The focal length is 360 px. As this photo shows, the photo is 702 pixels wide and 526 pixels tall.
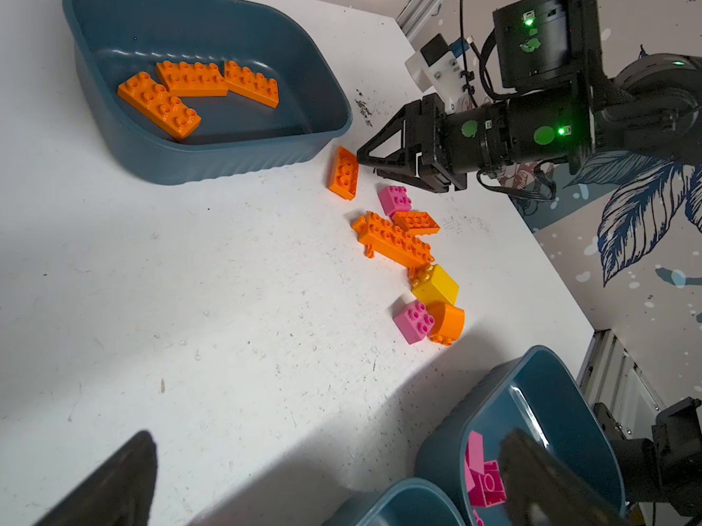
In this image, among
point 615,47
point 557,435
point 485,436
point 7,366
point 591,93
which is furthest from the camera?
point 615,47

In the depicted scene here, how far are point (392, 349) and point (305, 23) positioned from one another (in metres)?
0.469

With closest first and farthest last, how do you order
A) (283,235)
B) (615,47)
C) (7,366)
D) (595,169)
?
1. (7,366)
2. (283,235)
3. (615,47)
4. (595,169)

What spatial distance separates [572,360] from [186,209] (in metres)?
0.597

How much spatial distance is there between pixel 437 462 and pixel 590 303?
59.4cm

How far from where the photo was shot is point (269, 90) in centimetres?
39.4

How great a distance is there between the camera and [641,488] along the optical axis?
0.449m

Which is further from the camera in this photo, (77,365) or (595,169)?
(595,169)

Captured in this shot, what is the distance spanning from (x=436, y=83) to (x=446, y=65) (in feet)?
0.060

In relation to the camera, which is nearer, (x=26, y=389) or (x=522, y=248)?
(x=26, y=389)

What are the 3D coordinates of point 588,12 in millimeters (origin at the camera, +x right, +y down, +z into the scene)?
(168, -167, 257)

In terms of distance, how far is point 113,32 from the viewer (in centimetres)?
28.9

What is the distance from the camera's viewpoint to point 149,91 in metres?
0.302

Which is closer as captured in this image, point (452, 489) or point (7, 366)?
point (7, 366)

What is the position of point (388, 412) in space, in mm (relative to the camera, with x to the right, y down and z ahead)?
(33, 129, 342)

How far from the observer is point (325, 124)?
1.321 ft

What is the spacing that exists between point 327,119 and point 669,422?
1.650 feet

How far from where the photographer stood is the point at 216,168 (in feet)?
0.960

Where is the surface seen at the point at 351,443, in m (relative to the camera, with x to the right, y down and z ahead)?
(-0.001, 0.139, 0.307)

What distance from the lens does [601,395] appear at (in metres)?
0.602

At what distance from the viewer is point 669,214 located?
61.8 cm

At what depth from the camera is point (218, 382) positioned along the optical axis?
0.260 meters

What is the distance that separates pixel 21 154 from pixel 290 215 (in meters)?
0.214
